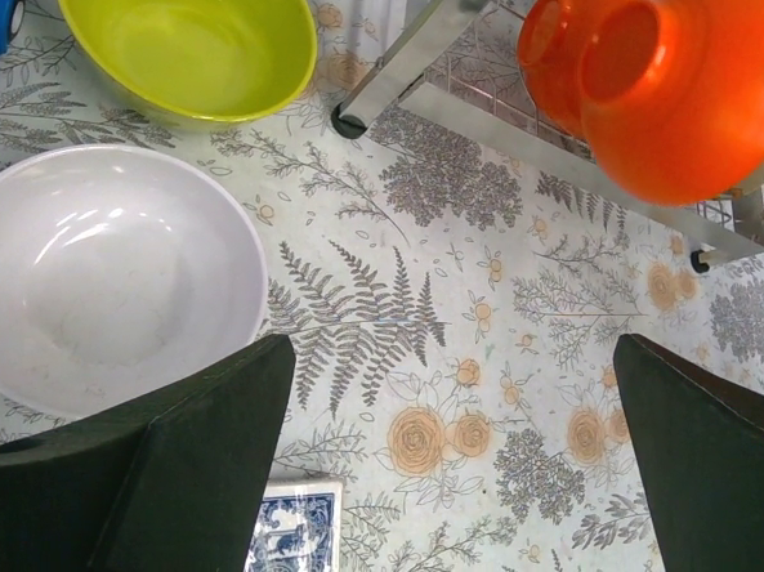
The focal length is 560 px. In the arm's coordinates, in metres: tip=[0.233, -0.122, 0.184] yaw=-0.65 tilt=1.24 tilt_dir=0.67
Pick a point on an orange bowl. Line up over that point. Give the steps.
Orange bowl: pixel (692, 50)
Going straight down, the gripper lands at: (262, 382)
Gap right in the image ≈ 0.098 m
Gap up in the image ≈ 0.122 m
Image right, in the arm's axes = (cos(yaw), sin(yaw)) = (cos(-0.65), sin(-0.65)) = (0.796, -0.605)
Image up, in the arm's axes = (-sin(yaw), cos(yaw)) = (0.605, 0.796)
Move = gap right × image right + gap up × image up = 0.098 × (0.796, -0.605) + 0.122 × (0.605, 0.796) = (0.152, 0.038) m
Goal = tip + move = (0.233, -0.122) + (0.152, 0.038) = (0.385, -0.084) m
Length of the move = √(0.152² + 0.038²) = 0.157 m
Lined up to begin with (within 0.02 m)? 0.157 ≥ 0.02, so no
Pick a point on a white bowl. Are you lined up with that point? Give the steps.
White bowl: pixel (99, 262)
Going straight down, the gripper lands at: (262, 382)
Gap right in the image ≈ -0.081 m
Gap up in the image ≈ 0.048 m
Image right, in the arm's axes = (cos(yaw), sin(yaw)) = (cos(-0.65), sin(-0.65)) = (0.796, -0.605)
Image up, in the arm's axes = (-sin(yaw), cos(yaw)) = (0.605, 0.796)
Move = gap right × image right + gap up × image up = -0.081 × (0.796, -0.605) + 0.048 × (0.605, 0.796) = (-0.035, 0.087) m
Goal = tip + move = (0.233, -0.122) + (-0.035, 0.087) = (0.198, -0.035) m
Length of the move = √((-0.035)² + 0.087²) = 0.094 m
Lined up (within 0.02 m)? 0.094 ≥ 0.02, so no
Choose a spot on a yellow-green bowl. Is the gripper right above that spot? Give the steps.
Yellow-green bowl: pixel (191, 23)
Going straight down, the gripper lands at: (262, 382)
Gap right in the image ≈ -0.061 m
Gap up in the image ≈ 0.186 m
Image right, in the arm's axes = (cos(yaw), sin(yaw)) = (cos(-0.65), sin(-0.65)) = (0.796, -0.605)
Image up, in the arm's axes = (-sin(yaw), cos(yaw)) = (0.605, 0.796)
Move = gap right × image right + gap up × image up = -0.061 × (0.796, -0.605) + 0.186 × (0.605, 0.796) = (0.064, 0.185) m
Goal = tip + move = (0.233, -0.122) + (0.064, 0.185) = (0.297, 0.063) m
Length of the move = √(0.064² + 0.185²) = 0.196 m
Lined up (within 0.02 m)? 0.196 ≥ 0.02, so no
